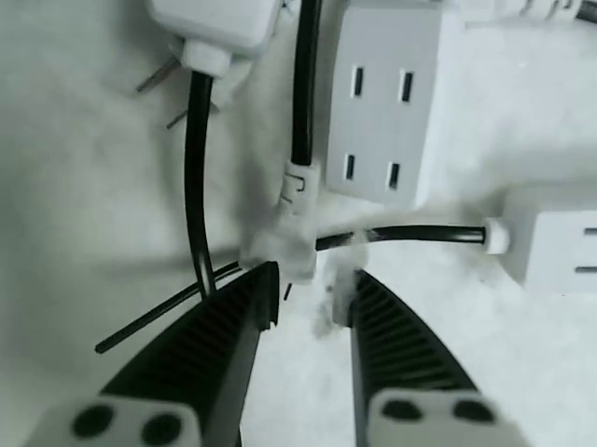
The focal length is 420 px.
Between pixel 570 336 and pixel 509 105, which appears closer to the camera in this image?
pixel 509 105

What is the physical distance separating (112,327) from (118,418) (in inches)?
3.56

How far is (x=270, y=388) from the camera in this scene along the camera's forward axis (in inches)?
6.36

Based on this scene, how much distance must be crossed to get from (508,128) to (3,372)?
201 mm

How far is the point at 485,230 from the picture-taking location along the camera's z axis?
127mm

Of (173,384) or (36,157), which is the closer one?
(173,384)

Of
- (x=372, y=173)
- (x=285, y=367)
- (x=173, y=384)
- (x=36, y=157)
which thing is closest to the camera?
(x=173, y=384)

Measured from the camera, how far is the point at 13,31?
120 mm

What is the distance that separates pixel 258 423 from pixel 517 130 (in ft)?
0.463

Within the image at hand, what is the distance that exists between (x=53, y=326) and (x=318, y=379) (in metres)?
0.099

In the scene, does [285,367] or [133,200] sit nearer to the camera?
[133,200]

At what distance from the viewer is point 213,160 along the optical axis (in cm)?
13.2

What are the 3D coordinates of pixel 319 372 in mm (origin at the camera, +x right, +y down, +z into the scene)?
(5, 56, 158)

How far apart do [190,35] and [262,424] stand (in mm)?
142

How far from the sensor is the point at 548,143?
0.127 metres

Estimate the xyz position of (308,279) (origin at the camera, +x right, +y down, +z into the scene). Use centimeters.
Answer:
(0.0, 1.7, 12.4)

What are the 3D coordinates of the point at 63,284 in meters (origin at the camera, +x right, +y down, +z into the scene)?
(-0.085, 0.021, 0.148)

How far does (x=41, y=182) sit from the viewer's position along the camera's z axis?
0.135 meters

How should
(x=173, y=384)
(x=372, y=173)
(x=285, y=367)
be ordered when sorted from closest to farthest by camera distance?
1. (x=173, y=384)
2. (x=372, y=173)
3. (x=285, y=367)

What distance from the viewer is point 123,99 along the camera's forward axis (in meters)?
0.126

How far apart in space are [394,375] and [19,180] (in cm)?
12.9

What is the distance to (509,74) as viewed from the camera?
12.1cm

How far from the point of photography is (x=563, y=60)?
11.9 cm
